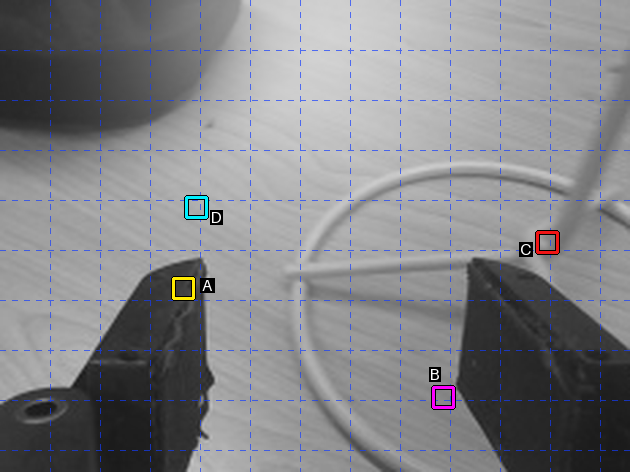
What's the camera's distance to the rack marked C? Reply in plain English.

In this image, the depth of the rack marked C is roughly 16.8 centimeters.

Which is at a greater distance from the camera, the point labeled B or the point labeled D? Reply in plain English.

Checking the point labeled B against the point labeled D, the farther from the camera turns out to be the point labeled D.

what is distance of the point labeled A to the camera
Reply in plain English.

The scene depth at the point labeled A is 8.9 centimeters.

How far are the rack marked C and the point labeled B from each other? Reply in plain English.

The straight-line distance between the rack marked C and the point labeled B is 5.2 centimeters.

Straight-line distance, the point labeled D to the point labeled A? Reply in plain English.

The point labeled A lies at a distance from the point labeled D of about 14.2 centimeters.

